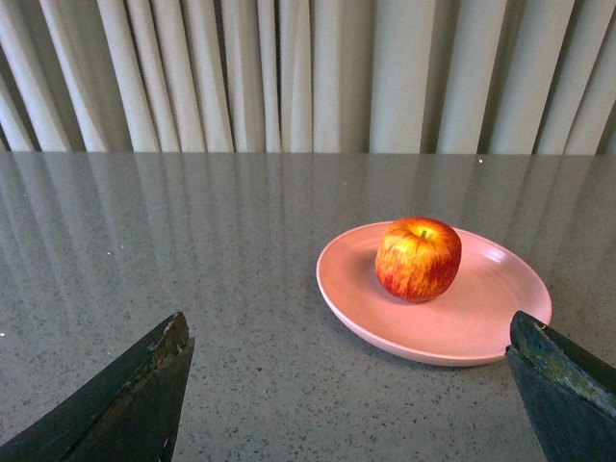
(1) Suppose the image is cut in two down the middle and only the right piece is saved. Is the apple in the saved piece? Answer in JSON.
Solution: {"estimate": "yes"}
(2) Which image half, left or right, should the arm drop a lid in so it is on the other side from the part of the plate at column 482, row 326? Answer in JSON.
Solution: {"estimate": "left"}
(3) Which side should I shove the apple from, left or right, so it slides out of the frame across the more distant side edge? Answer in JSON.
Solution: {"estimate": "right"}
